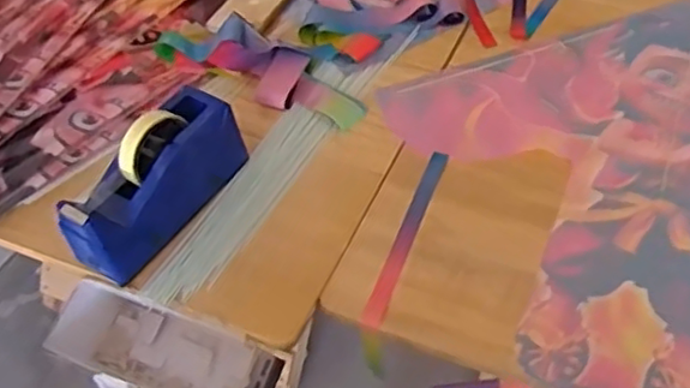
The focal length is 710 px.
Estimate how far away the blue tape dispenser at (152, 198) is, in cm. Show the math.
Edge pixels: (228, 103), (75, 258)
Real span ≈ 23.0 cm
Span in the image = sqrt((228 - 75)^2 + (258 - 103)^2) = 218 px
Depth = focal length * real span / span in the image = 710 * 23.0 / 218 = 74.9 cm
